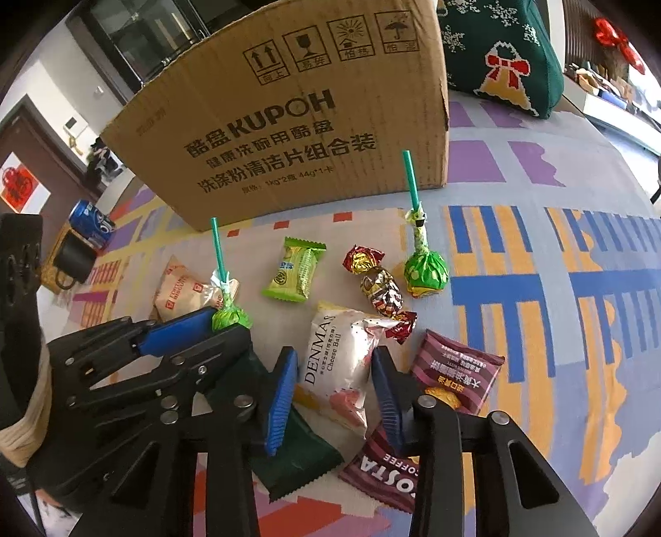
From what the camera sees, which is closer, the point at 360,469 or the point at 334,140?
the point at 360,469

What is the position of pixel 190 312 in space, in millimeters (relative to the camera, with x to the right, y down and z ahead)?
(-89, 17, 140)

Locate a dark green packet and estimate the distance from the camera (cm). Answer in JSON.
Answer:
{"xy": [298, 459], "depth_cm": 10.4}

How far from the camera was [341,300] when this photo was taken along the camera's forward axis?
150mm

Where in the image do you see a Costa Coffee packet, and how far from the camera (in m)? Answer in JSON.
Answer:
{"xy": [384, 471], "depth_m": 0.094}

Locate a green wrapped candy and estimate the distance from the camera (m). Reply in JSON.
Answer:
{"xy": [296, 273], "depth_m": 0.154}

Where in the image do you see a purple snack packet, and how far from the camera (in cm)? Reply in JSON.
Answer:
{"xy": [455, 376], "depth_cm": 10.4}

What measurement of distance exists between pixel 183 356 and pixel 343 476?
0.10m

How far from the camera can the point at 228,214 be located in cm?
20.1

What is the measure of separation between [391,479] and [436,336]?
7.5 centimetres

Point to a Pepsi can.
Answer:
[92, 221]

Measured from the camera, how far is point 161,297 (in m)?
0.15

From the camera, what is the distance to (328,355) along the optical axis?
108 millimetres

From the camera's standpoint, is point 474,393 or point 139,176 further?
point 139,176

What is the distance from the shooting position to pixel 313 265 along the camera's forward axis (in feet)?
0.53

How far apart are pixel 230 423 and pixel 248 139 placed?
0.481 ft

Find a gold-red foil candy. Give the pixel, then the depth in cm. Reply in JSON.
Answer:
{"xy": [378, 285], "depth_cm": 12.7}

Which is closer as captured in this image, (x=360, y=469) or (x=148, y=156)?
(x=360, y=469)

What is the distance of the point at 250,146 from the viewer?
13.5 cm

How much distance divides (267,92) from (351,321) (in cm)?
12.3

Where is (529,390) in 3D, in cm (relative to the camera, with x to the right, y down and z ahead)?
(10.1, 5.5, 9.5)

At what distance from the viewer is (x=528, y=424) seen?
0.284ft

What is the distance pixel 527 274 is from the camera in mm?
120
